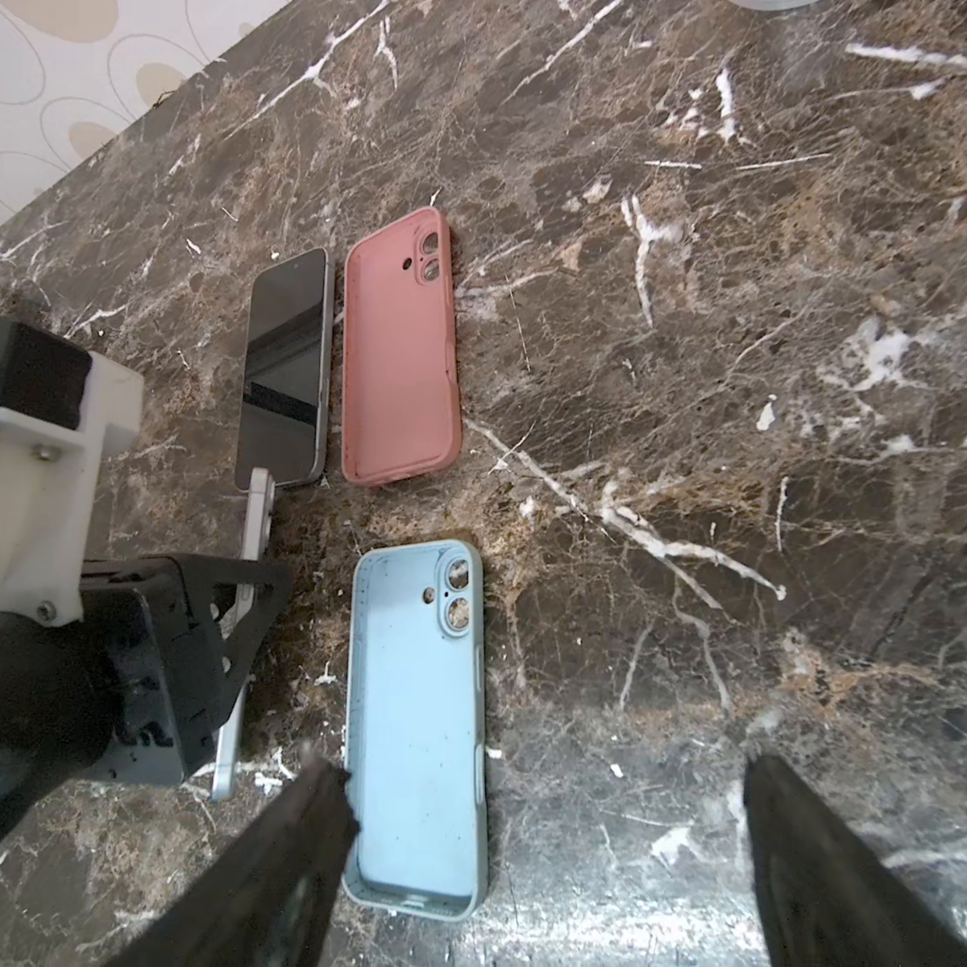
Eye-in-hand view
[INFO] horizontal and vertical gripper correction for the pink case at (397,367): 8.7 centimeters left; 0.3 centimeters up
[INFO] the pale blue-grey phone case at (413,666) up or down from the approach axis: down
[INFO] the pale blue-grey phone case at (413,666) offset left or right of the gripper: 6.5 centimeters left
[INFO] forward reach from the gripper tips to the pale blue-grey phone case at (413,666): 13.6 centimeters
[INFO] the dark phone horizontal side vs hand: left
